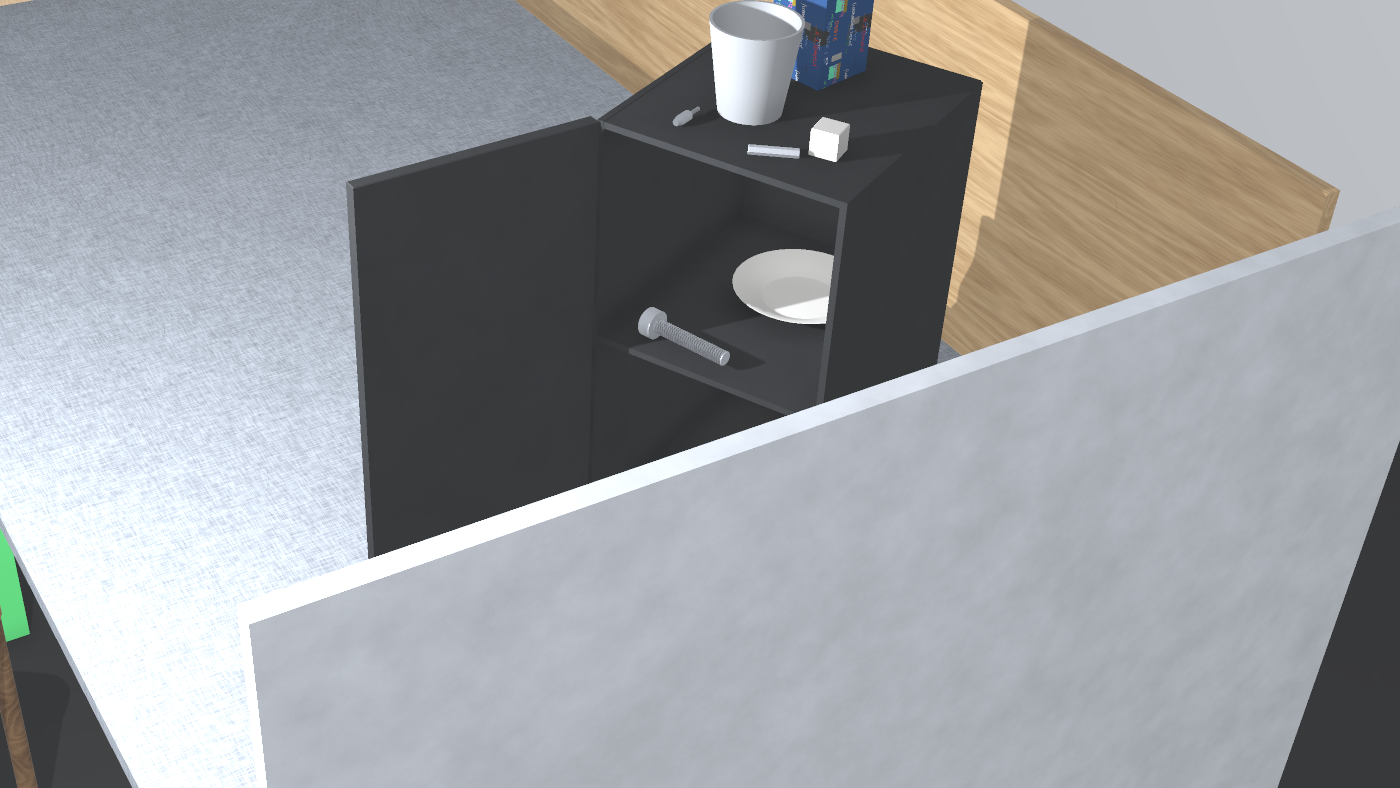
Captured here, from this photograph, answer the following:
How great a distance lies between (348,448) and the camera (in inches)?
83.63

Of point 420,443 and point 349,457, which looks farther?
point 349,457

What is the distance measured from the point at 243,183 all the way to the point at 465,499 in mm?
895

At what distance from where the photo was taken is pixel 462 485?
1.89 meters

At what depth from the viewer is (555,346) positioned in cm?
187.1

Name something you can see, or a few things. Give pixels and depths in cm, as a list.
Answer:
- bolt (660, 326): 187.9 cm

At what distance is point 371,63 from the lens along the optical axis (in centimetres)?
292.7

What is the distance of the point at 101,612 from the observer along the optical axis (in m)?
1.88

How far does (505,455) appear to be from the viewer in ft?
6.26

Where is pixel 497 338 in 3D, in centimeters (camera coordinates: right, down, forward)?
(-19.9, -5.5, 181.8)

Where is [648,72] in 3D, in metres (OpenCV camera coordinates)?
(-0.087, -0.542, 3.114)

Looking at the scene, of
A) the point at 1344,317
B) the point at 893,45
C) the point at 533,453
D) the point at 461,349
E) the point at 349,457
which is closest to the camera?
the point at 1344,317

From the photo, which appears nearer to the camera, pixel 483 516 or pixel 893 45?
pixel 483 516

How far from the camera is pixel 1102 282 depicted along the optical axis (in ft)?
7.54

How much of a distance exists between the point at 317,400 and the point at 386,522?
0.39m

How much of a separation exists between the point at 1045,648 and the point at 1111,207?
78.0 cm

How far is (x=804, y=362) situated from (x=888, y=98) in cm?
27.7

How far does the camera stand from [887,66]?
1.89 m
